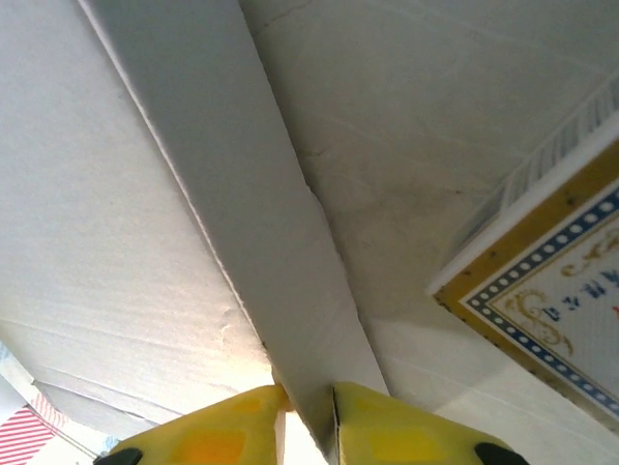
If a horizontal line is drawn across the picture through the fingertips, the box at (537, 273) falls above it.
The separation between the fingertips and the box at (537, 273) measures 5.9cm.
